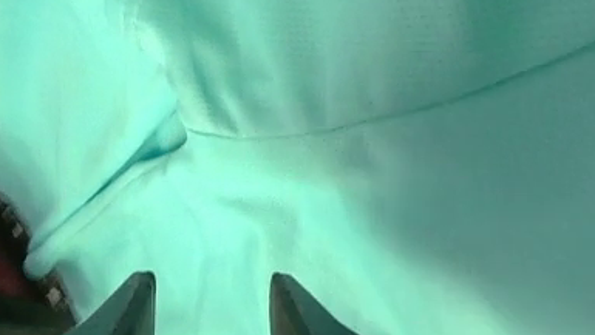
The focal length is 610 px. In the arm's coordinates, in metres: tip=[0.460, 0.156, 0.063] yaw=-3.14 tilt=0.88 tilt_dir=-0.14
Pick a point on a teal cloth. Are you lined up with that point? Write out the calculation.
Teal cloth: at (388, 68)
Spot straight below the gripper: (360, 187)
Error right in the image ≈ 0.001 m
Error up in the image ≈ 0.039 m
Image right, in the arm's axes = (cos(yaw), sin(yaw)) = (cos(-3.14), sin(-3.14)) = (-1.000, -0.002)
Image up, in the arm's axes = (-sin(yaw), cos(yaw)) = (0.002, -1.000)
Move = error right × image right + error up × image up = 0.001 × (-1.000, -0.002) + 0.039 × (0.002, -1.000) = (-0.001, -0.039) m
New position = tip + move = (0.460, 0.156) + (-0.001, -0.039) = (0.459, 0.117) m
Distance to move = √((-0.001)² + (-0.039)²) = 0.039 m
Lined up (within 0.02 m)? 0.039 ≥ 0.02, so no
